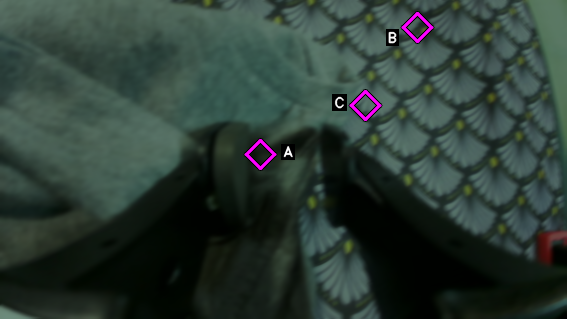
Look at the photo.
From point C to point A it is 7.5 centimeters.
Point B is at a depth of 15.8 centimeters.
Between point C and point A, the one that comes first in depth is point A.
